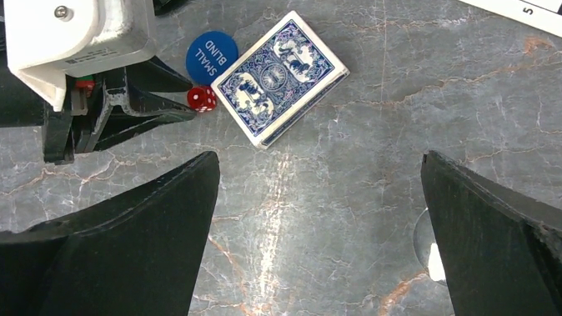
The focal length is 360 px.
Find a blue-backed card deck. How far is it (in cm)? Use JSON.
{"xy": [289, 69], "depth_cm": 27.3}
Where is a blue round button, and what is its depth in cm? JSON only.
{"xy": [213, 52], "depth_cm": 30.8}
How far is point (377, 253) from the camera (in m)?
0.255
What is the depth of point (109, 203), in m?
0.090
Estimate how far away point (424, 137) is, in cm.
26.0
